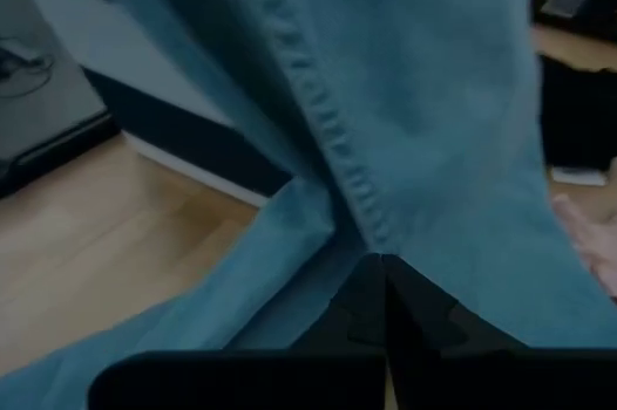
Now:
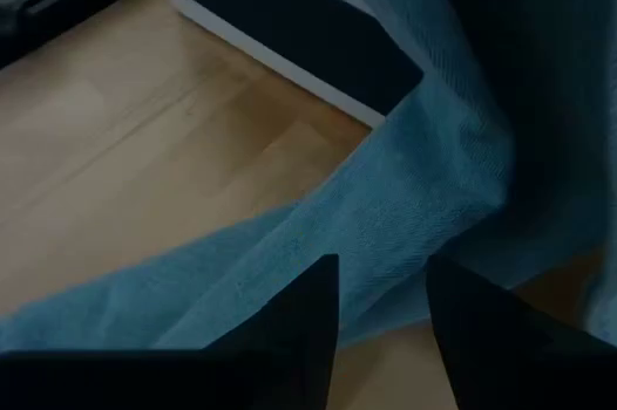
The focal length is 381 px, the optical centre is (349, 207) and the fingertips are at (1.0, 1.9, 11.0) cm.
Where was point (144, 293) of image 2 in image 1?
[89, 359]
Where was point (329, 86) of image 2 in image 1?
[246, 189]
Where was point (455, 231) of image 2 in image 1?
[306, 254]
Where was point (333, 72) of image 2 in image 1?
[247, 178]
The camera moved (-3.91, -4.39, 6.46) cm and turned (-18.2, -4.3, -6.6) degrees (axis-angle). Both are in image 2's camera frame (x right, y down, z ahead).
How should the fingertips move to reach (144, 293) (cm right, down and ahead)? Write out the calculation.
Same point in image 1: (89, 359)
Lens distortion: small
Corrected for the turn = (89, 359) rotated by (18.2, 4.3, 6.6) degrees = (135, 202)
Shift in y = 202 − 293 = -91 px
Pixels from centre = 202 − 207 = -5 px
Depth = (focal length × move down − pixels from centre × move ahead) ÷ shift = (381 × (-4.39) − (-5) × 6.46) ÷ (-91) = (-1672.59 − (-32.3)) ÷ (-91) = -1640.29 ÷ (-91) = 18.0 cm
Right of the camera = (x − centre x) × depth ÷ focal length = (144 − 349) × 18.0 ÷ 381 = -9.7 cm
Down from the camera = (y − centre y) × depth ÷ focal length = (293 − 207) × 18.0 ÷ 381 = 4.1 cm
Offset = (right, down, depth) − fingertips = (-9.7, 4.1, 18.0) − (1.0, 1.9, 11.0) = (-10.7, 2.2, 7.0) cm
Would closing now pinch that exact spot? no
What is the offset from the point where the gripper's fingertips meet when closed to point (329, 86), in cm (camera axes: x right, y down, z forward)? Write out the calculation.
Same point in image 1: (246, 189)
Lens distortion: small
Corrected for the turn = (246, 189) rotated by (18.2, 4.3, 6.6) degrees = (280, 52)
Shift in x = 280 − 329 = -49 px
Pixels from centre = 280 − 349 = -69 px
Depth = (focal length × move right − pixels from centre × move ahead) ÷ shift = (381 × (-3.91) − (-69) × 6.46) ÷ (-49) = (-1489.71 − (-445.74)) ÷ (-49) = -1043.97 ÷ (-49) = 21.3 cm
Right of the camera = (x − centre x) × depth ÷ focal length = (329 − 349) × 21.3 ÷ 381 = -1.1 cm
Down from the camera = (y − centre y) × depth ÷ focal length = (86 − 207) × 21.3 ÷ 381 = -6.8 cm
Offset = (right, down, depth) − fingertips = (-1.1, -6.8, 21.3) − (1.0, 1.9, 11.0) = (-2.1, -8.7, 10.3) cm
Would closing now pinch that exact spot? no
